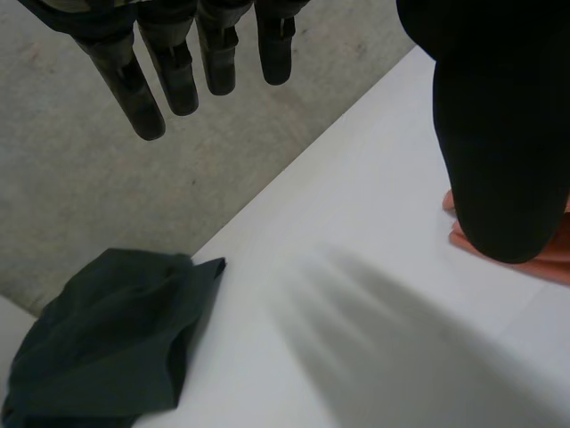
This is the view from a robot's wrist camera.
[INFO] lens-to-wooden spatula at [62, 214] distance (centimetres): no wooden spatula visible
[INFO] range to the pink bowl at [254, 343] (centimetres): not in the image
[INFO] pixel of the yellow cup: not in frame
[INFO] point [23, 390] z distance from camera (centimetres): 34.2
[INFO] the crumpled dark garment at [108, 339] z distance from camera (centimetres): 37.9
